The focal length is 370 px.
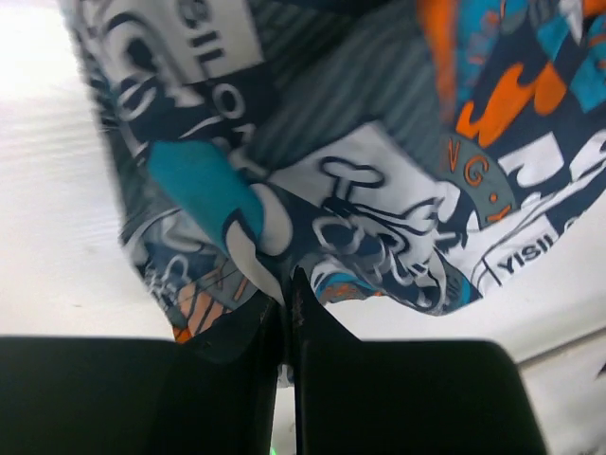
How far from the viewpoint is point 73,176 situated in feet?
0.645

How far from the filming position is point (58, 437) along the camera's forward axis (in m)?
0.027

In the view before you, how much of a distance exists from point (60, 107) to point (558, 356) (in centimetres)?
61.5

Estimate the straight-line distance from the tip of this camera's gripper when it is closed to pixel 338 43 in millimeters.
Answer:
115

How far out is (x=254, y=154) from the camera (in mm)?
193

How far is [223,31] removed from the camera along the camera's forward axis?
0.173m

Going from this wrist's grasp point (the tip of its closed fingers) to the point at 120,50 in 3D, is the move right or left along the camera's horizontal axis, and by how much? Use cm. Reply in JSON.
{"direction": "left", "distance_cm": 7.6}

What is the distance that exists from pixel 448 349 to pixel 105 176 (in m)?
0.212

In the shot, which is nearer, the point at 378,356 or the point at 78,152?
the point at 378,356

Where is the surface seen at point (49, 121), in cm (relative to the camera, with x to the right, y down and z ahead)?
(-12.5, -5.2, 18.0)

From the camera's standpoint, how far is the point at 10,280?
21.5 cm

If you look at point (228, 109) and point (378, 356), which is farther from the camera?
point (228, 109)

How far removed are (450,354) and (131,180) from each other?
0.680 ft

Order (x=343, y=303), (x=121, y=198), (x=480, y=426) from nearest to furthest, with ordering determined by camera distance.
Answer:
1. (x=480, y=426)
2. (x=121, y=198)
3. (x=343, y=303)

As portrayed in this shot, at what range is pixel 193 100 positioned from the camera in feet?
0.585

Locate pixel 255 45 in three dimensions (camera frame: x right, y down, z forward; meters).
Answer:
(-0.023, -0.088, 0.177)

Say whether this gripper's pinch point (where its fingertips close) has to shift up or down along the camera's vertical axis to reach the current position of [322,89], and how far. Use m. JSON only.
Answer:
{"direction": "up", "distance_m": 0.087}

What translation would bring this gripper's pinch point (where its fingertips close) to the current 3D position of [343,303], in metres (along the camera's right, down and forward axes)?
(0.041, 0.048, 0.166)

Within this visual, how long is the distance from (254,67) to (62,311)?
195mm

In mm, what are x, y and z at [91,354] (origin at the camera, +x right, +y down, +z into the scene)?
(-18, 11, 31)

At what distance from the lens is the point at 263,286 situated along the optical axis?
118 millimetres

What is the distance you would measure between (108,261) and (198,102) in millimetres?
118

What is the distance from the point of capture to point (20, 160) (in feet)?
0.607

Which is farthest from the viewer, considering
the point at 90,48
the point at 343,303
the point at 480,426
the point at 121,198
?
the point at 343,303

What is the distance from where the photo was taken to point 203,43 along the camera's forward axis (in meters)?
0.173

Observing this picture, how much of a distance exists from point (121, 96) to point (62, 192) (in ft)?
0.222

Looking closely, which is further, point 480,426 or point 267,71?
point 267,71
